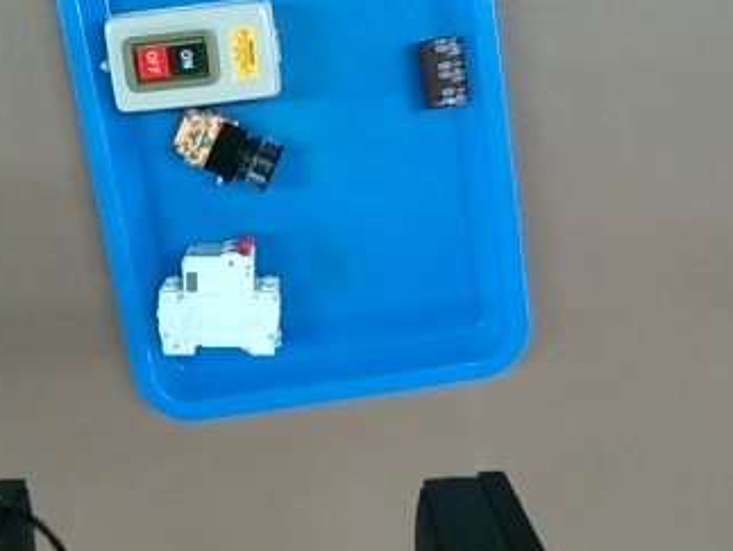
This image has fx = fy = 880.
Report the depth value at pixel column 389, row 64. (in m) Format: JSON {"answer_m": 0.561}
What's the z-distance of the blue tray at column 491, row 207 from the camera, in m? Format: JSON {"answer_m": 0.572}
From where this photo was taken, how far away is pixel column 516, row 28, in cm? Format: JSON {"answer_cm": 56.0}
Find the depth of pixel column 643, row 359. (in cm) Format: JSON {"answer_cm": 63.7}
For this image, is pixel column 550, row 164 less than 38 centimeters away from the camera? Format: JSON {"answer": false}
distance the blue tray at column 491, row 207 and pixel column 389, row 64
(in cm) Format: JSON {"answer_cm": 11.3}
